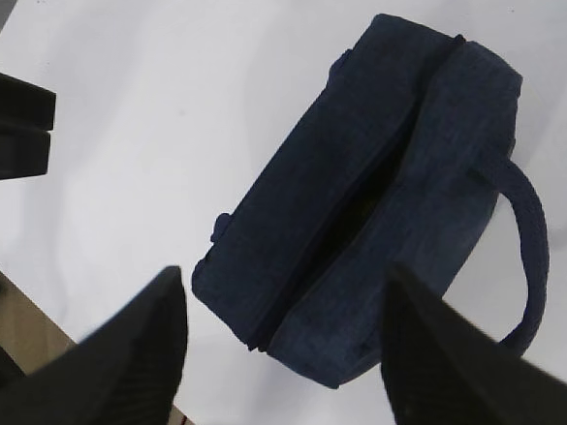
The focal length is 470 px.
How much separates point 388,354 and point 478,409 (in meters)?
0.048

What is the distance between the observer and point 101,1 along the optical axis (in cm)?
57.1

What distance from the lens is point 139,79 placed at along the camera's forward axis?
1.773 ft

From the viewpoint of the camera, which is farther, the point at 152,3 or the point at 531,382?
the point at 152,3

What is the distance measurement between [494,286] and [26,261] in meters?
0.529

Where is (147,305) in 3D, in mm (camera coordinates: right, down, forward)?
(-28, 19, 98)

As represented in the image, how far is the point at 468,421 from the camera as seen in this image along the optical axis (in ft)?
0.226

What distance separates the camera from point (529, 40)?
0.380 metres

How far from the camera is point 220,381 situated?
0.472 metres

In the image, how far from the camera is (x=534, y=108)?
0.377 metres

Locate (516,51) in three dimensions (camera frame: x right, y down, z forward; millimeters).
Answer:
(188, -130, 383)

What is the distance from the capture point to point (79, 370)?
77mm

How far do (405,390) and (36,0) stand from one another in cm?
69.8

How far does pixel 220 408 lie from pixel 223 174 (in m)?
0.229

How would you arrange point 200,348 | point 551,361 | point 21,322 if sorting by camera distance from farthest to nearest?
point 21,322
point 200,348
point 551,361

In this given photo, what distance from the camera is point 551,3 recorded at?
0.375 m

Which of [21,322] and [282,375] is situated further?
[21,322]
